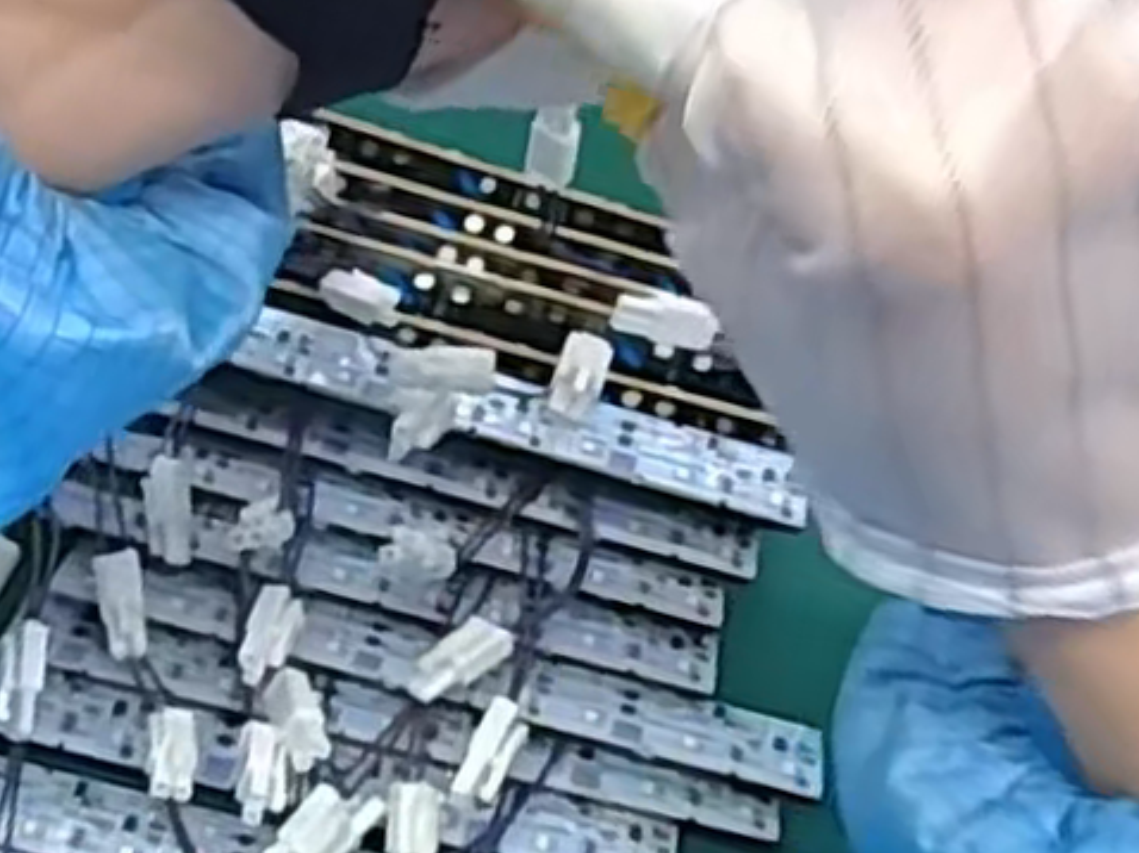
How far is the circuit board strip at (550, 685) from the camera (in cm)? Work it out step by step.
Edges: (149, 588), (825, 769)
Actual span ≈ 16.8 cm
Span in pixels = sqrt((825 - 149)^2 + (769 - 588)^2) = 700 px
Focal length ≈ 1600 px
Depth = focal length * actual span / span in pixels = 1600 * 16.8 / 700 = 38.4 cm
